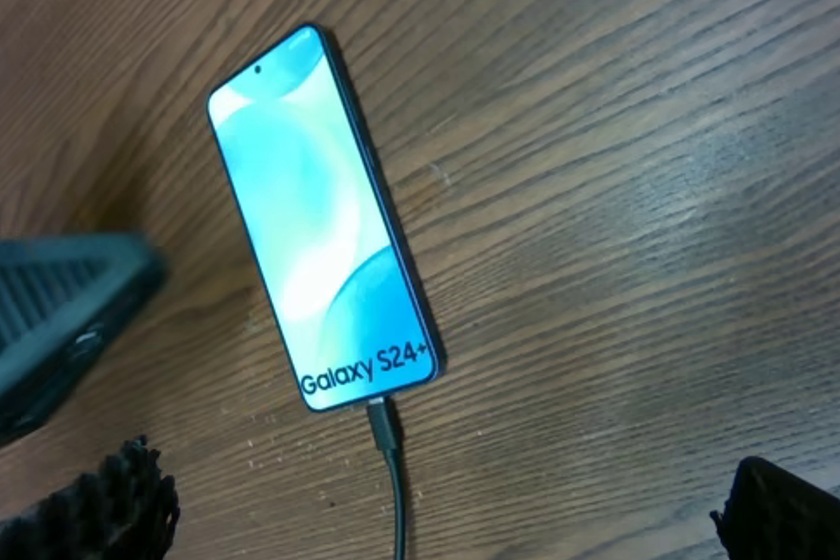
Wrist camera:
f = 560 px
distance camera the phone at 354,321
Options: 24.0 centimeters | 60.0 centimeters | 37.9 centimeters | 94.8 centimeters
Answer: 24.0 centimeters
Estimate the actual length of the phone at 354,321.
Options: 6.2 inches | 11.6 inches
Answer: 6.2 inches
